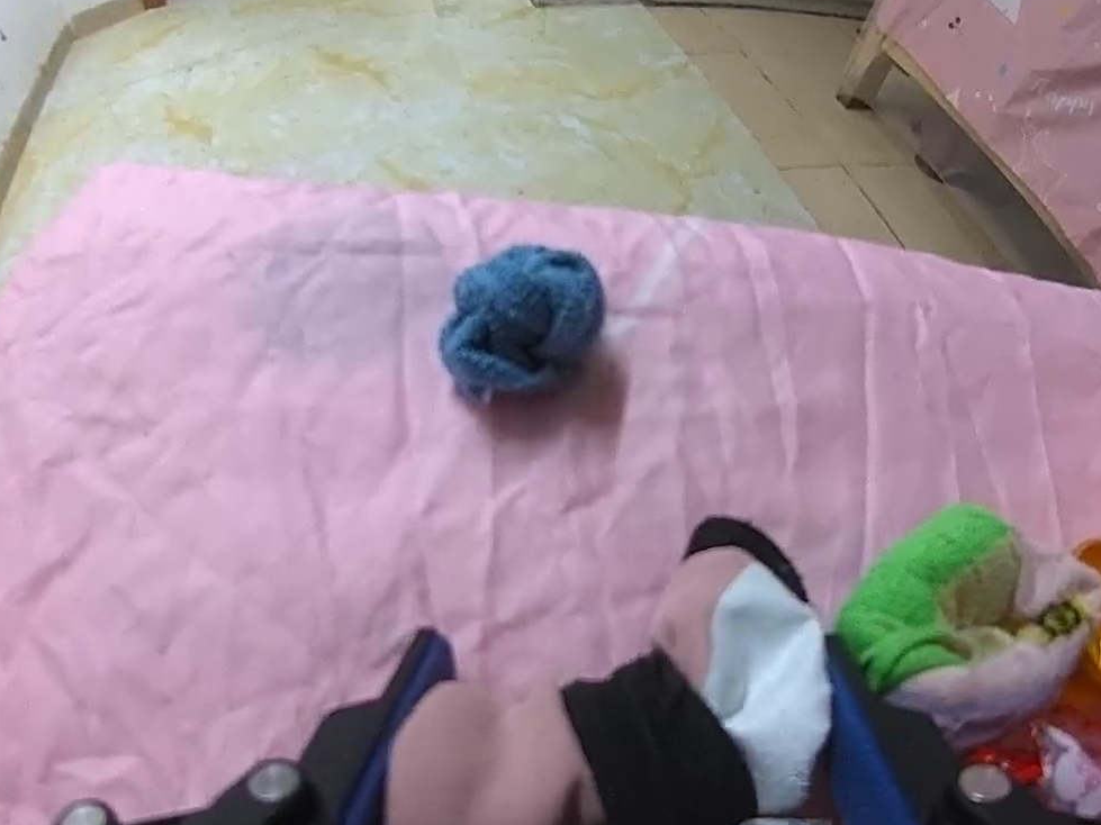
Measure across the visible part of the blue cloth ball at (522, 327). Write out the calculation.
Real size ≈ 3.2 cm
Edge pixels: (511, 247), (532, 393)
Size in the image = √((532 - 511)² + (393 - 247)²) = 148 px
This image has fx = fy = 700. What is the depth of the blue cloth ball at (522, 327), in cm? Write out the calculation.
Depth = focal length · real size / size in the image = 700 · 3.2 / 148 = 15.1 cm
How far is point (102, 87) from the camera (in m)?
1.225
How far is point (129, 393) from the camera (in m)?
0.135
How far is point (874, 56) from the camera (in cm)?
141.5
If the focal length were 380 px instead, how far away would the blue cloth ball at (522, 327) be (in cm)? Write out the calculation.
Depth = focal length · real size / size in the image = 380 · 3.2 / 148 = 8.2 cm
